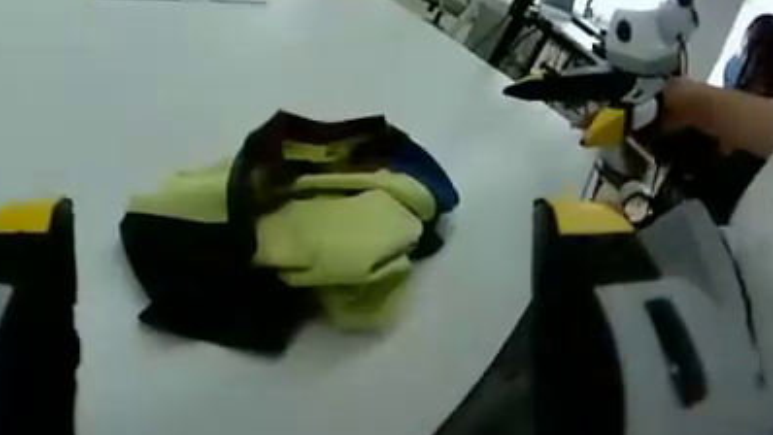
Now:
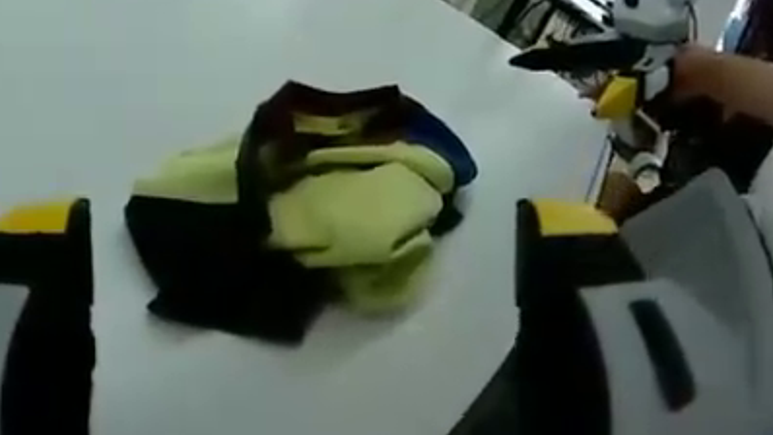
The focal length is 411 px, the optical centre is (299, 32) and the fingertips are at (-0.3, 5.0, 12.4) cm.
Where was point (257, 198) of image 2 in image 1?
[246, 219]
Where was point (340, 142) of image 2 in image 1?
[327, 169]
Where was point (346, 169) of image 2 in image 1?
[332, 195]
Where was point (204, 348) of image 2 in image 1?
[192, 357]
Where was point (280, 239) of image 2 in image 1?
[265, 258]
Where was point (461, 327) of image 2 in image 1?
[437, 345]
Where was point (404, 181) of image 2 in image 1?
[386, 208]
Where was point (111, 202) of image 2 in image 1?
[106, 216]
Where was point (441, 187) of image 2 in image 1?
[422, 214]
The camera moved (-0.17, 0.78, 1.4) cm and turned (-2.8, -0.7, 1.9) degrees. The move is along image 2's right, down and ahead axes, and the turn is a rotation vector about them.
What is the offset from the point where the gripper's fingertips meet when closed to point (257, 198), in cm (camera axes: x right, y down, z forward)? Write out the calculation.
Match in image 1: (246, 219)
Lens distortion: too large to triangulate
Estimated depth ≈ 21.3 cm
Right of the camera ≈ -2.3 cm
Down from the camera ≈ 9.2 cm
From the fingertips = (right, down, depth) − fingertips = (-2.3, 9.2, 21.3) − (-0.3, 5.0, 12.4) = (-2.0, 4.2, 8.9) cm
Between the fingers? no
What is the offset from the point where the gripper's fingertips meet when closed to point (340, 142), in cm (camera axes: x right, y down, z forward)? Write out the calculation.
Match in image 1: (327, 169)
Lens distortion: small
Without the rotation = (327, 169) rotated by (2.8, 0.7, -1.9) degrees = (336, 146)
Shift in x = 336 − 340 = -4 px, too small to triangulate
Estimated depth ≈ 27.3 cm
Right of the camera ≈ 2.8 cm
Down from the camera ≈ 7.5 cm
From the fingertips = (right, down, depth) − fingertips = (2.8, 7.5, 27.3) − (-0.3, 5.0, 12.4) = (3.1, 2.5, 14.9) cm
Between the fingers? no
